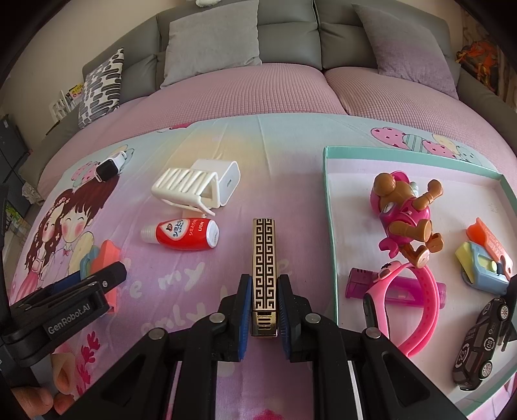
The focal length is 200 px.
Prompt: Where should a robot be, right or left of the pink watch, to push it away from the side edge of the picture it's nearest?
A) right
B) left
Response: A

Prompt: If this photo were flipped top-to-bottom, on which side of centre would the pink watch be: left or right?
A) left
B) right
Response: B

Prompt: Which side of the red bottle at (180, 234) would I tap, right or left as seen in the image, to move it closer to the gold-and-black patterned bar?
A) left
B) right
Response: A

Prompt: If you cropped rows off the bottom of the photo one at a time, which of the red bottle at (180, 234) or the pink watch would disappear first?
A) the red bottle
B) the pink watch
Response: B

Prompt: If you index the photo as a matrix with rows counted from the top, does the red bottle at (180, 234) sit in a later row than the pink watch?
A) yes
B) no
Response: B

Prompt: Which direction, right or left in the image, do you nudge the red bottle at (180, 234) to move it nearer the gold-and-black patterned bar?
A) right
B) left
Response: A

